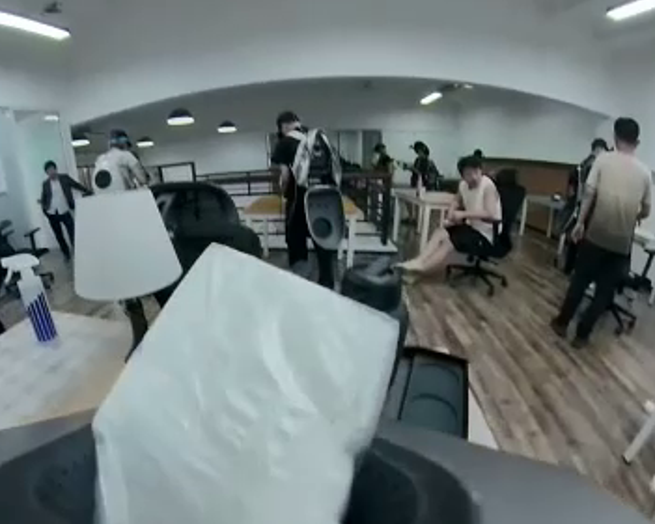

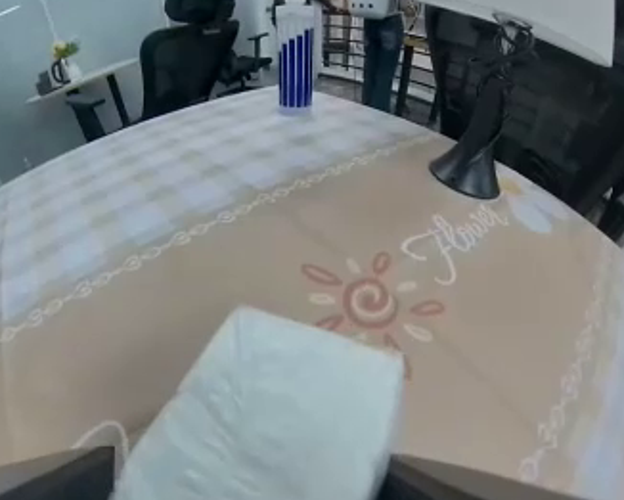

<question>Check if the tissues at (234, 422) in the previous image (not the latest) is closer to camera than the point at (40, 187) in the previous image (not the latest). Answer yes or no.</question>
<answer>yes</answer>
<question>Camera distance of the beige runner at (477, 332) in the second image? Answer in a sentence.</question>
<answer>Along the camera's viewing axis, the beige runner at (477, 332) in the second image is 0.21 m out.</answer>
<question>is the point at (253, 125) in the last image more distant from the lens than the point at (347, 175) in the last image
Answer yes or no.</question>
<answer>yes</answer>
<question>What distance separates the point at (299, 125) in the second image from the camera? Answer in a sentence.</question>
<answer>From the lens, the point at (299, 125) in the second image is about 0.49 m away.</answer>
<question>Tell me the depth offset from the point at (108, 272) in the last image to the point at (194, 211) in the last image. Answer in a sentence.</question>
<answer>The difference in camera distance, the point at (194, 211) in the last image minus the point at (108, 272) in the last image, is 0.07 m.</answer>
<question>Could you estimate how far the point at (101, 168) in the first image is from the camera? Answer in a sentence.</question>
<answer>From where the picture was taken, the point at (101, 168) in the first image is about 1.90 m away.</answer>
